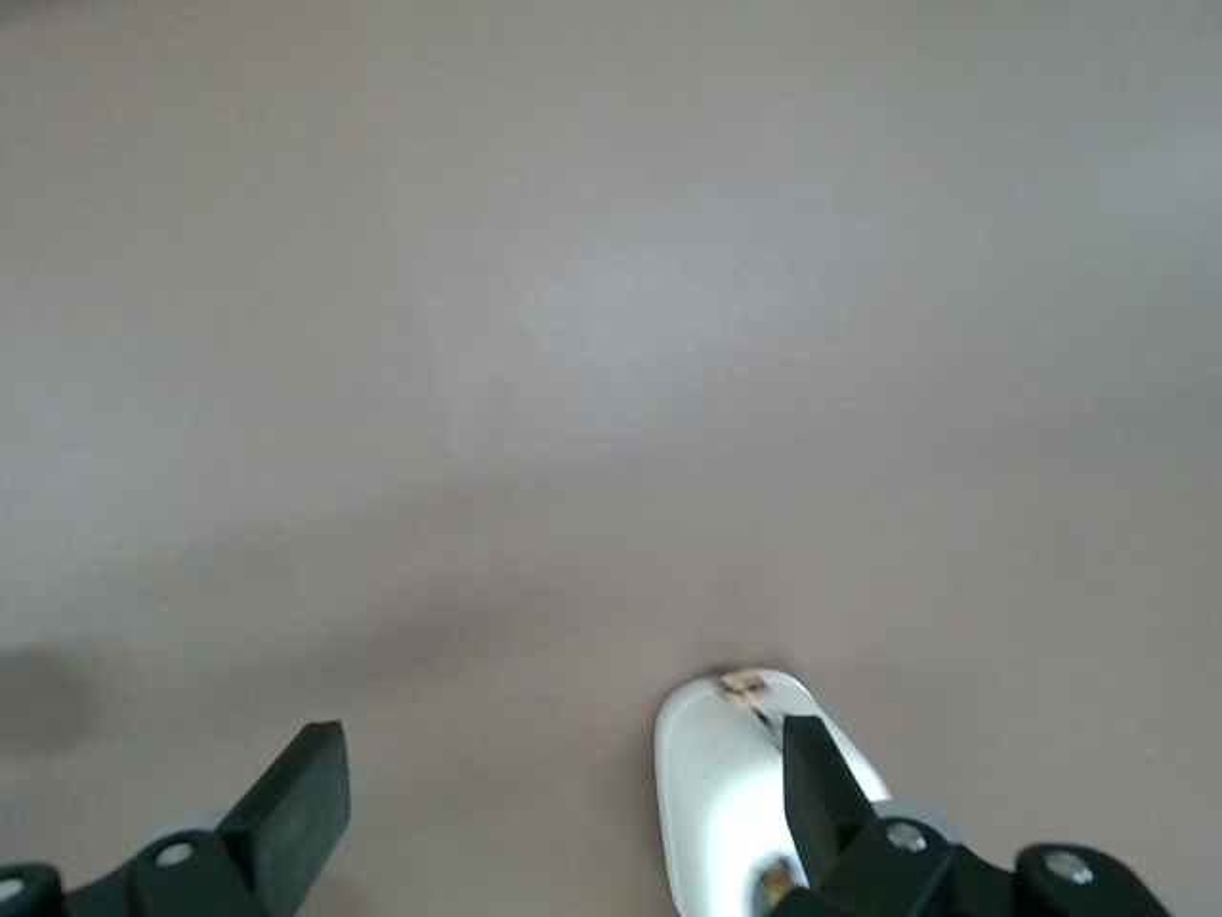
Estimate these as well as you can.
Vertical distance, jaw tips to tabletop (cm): 42.3
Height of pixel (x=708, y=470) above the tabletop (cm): 0.0
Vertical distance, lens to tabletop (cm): 57.9
